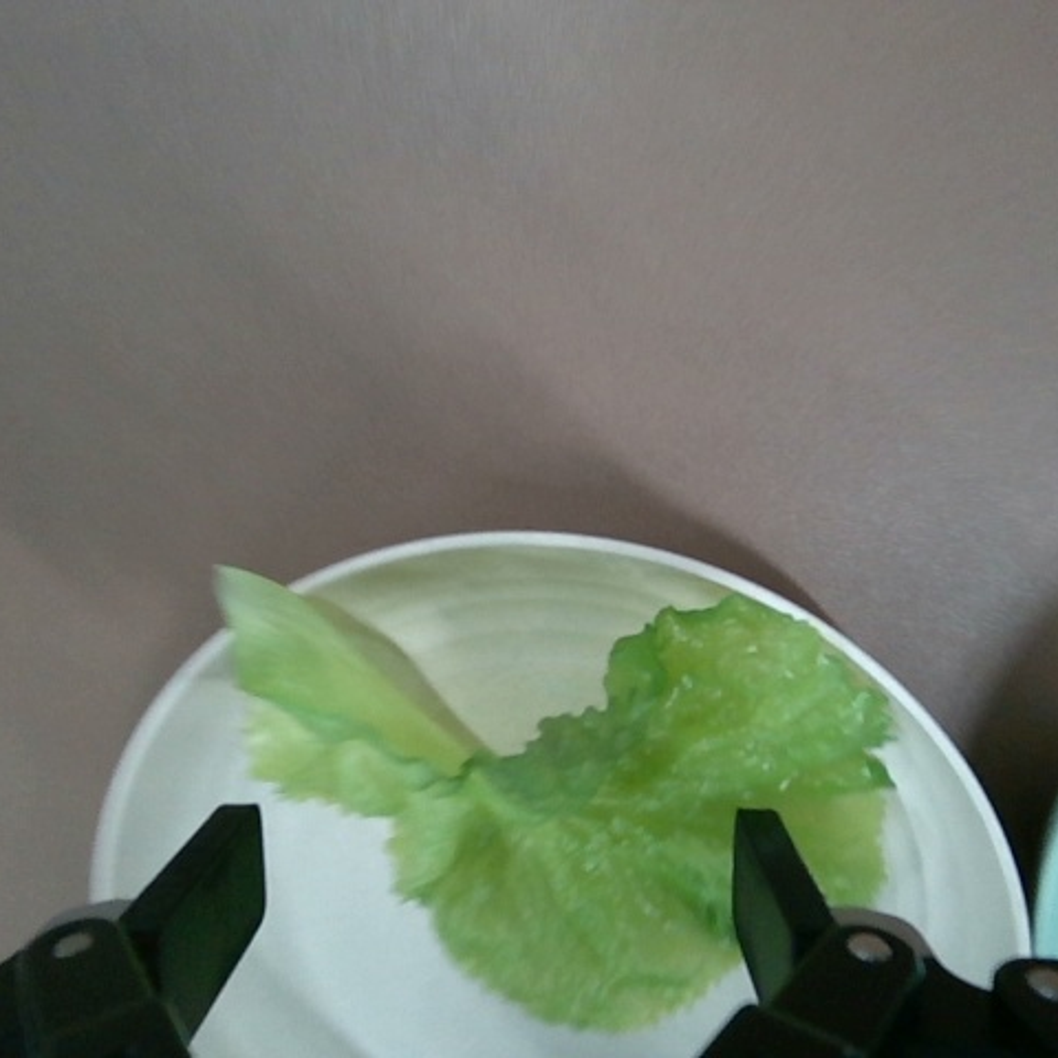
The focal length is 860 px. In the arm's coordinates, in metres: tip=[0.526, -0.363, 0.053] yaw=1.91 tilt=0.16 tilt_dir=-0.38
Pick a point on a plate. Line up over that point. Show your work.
Plate: at (501, 596)
Spot straight below the gripper: (507, 828)
Offset right in the image ~ -0.005 m
Offset up in the image ~ 0.041 m
Image right, in the arm's axes = (cos(yaw), sin(yaw)) = (cos(1.91), sin(1.91)) = (-0.333, 0.943)
Image up, in the arm's axes = (-sin(yaw), cos(yaw)) = (-0.943, -0.333)
Move = offset right * image right + offset up * image up = -0.005 * (-0.333, 0.943) + 0.041 * (-0.943, -0.333) = (-0.037, -0.018) m
New position = tip + move = (0.526, -0.363) + (-0.037, -0.018) = (0.489, -0.381) m
Length of the move = sqrt((-0.037)**2 + (-0.018)**2) = 0.041 m
Lined up already (within 0.02 m)? 0.041 >= 0.02, so no
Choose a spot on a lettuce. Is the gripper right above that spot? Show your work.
Lettuce: at (635, 814)
Spot straight below the gripper: (507, 828)
Offset right in the image ~ 0.026 m
Offset up in the image ~ 0.008 m
Image right, in the arm's axes = (cos(yaw), sin(yaw)) = (cos(1.91), sin(1.91)) = (-0.333, 0.943)
Image up, in the arm's axes = (-sin(yaw), cos(yaw)) = (-0.943, -0.333)
Move = offset right * image right + offset up * image up = 0.026 * (-0.333, 0.943) + 0.008 * (-0.943, -0.333) = (-0.016, 0.022) m
New position = tip + move = (0.526, -0.363) + (-0.016, 0.022) = (0.510, -0.341) m
Length of the move = sqrt((-0.016)**2 + 0.022**2) = 0.027 m
Lined up (within 0.02 m)? 0.027 >= 0.02, so no
